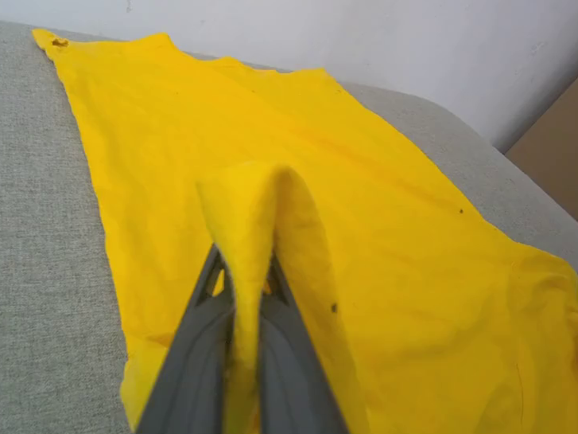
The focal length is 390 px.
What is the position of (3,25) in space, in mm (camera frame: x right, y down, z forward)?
(-263, -176, 326)

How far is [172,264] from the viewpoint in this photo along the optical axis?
21.4 cm

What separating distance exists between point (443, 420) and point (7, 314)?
8.73 inches

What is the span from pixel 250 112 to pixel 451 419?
0.893ft

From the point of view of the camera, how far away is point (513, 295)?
0.319 m

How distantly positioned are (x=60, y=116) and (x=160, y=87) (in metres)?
0.096

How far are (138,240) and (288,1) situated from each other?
51.6 cm

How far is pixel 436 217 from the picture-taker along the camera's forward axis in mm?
360

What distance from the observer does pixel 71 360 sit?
0.171 meters

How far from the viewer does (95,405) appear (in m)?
0.167

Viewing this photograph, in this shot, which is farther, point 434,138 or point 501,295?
point 434,138

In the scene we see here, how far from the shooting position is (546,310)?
1.060 feet

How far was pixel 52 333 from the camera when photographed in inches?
6.80

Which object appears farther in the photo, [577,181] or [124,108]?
[577,181]

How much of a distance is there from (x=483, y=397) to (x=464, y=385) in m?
0.012

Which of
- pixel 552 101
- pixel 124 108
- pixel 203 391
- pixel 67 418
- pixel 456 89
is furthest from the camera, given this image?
pixel 552 101

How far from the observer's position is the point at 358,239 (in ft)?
0.978

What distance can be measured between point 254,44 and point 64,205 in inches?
19.64

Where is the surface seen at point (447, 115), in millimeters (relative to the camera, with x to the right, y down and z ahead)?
(253, -163, 651)

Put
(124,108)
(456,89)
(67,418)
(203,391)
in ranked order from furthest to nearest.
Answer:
(456,89) > (124,108) > (67,418) > (203,391)

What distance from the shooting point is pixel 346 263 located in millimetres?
275

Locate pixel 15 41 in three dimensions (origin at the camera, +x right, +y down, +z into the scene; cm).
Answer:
(-23.7, -15.2, 30.9)
